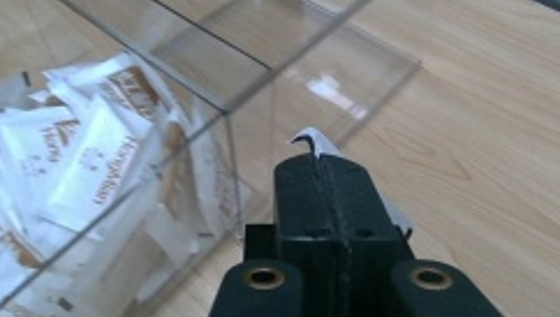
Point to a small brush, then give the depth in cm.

No small brush in view, so I can't say.

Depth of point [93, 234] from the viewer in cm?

19.1 centimeters

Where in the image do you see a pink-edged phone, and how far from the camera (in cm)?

I can't tell, because I don't see any pink-edged phone.

